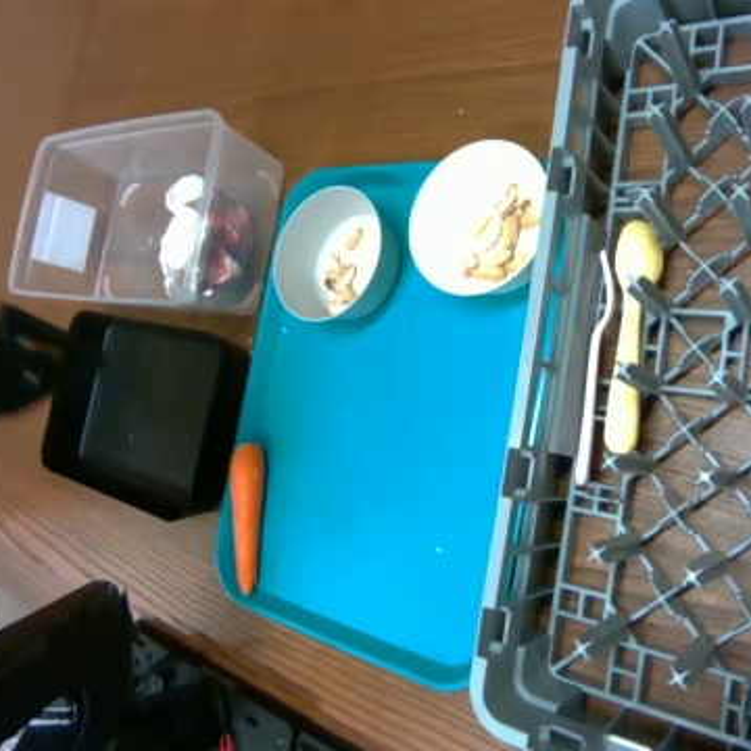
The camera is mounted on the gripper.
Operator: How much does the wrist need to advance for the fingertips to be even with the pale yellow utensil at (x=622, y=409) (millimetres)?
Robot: 313
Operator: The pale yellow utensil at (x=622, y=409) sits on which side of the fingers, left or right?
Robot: right
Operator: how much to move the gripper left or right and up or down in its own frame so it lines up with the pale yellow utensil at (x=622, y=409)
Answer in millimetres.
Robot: 110 right; 130 down
